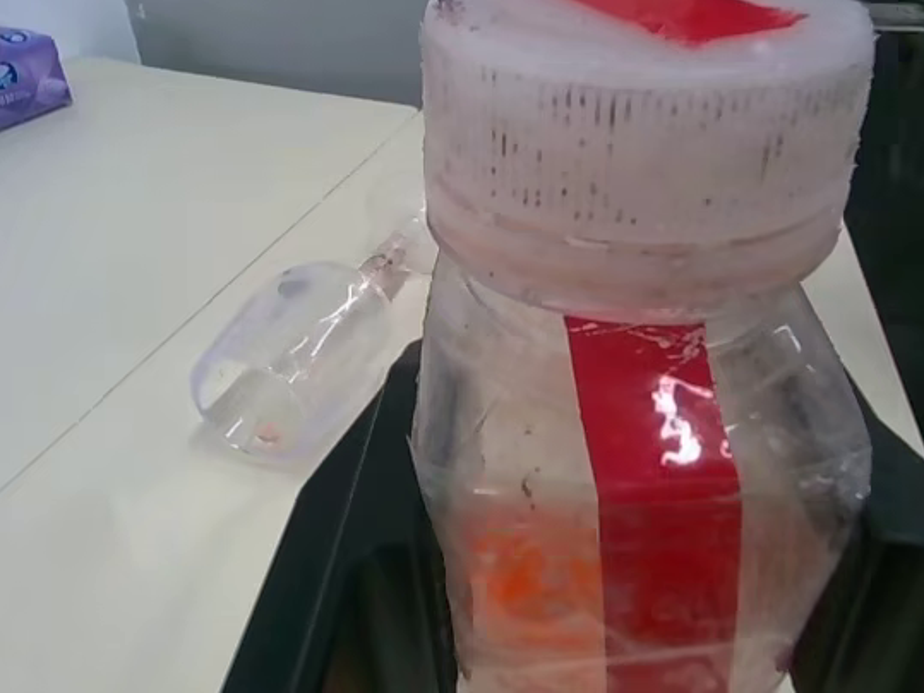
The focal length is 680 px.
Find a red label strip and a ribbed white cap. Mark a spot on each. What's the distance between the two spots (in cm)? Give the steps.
Red label strip: pixel (657, 537), depth ≈ 5.8 cm
Ribbed white cap: pixel (616, 168), depth ≈ 5.4 cm
Offset across the image ≈ 3.1 cm
Depth offset = 5.8 - 5.4 = 0.4 cm
Total distance = √(offset across the image² + depth offset²) = √(3.1² + 0.4²) = 3.1 cm
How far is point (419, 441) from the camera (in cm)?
6.6
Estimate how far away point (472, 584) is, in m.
0.063
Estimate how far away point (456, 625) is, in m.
0.066
